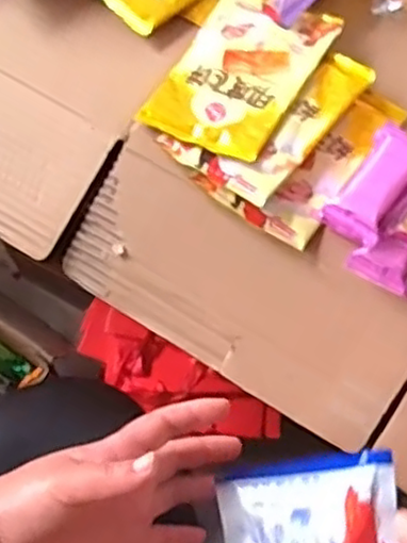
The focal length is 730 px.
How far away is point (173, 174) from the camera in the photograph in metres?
0.564

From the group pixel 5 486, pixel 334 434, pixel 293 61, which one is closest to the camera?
pixel 5 486

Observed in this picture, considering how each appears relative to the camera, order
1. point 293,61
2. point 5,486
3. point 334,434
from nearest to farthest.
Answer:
1. point 5,486
2. point 334,434
3. point 293,61

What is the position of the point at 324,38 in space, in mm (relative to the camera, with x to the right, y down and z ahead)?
(96, -184, 593)

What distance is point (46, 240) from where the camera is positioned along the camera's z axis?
57.6cm

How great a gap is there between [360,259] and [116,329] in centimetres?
39.7

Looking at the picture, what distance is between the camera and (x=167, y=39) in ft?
2.011

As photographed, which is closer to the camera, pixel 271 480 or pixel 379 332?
pixel 271 480

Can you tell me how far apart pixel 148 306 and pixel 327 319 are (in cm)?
13.8

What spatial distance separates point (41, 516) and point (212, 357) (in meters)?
0.192

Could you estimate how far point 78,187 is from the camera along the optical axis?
578 mm

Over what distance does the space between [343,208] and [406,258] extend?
2.26 inches

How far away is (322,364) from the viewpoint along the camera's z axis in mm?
540

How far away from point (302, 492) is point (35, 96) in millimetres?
374

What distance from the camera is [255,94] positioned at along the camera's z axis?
576 mm

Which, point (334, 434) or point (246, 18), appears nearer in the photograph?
point (334, 434)

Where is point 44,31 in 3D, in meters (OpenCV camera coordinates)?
(-0.131, -0.197, 0.620)

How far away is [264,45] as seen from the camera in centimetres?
59.5

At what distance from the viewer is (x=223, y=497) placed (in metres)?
0.473

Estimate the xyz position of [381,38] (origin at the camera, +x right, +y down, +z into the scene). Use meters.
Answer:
(0.149, -0.194, 0.623)

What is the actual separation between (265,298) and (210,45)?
21.3 centimetres

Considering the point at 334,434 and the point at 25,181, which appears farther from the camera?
the point at 25,181

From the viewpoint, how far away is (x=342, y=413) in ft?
1.735
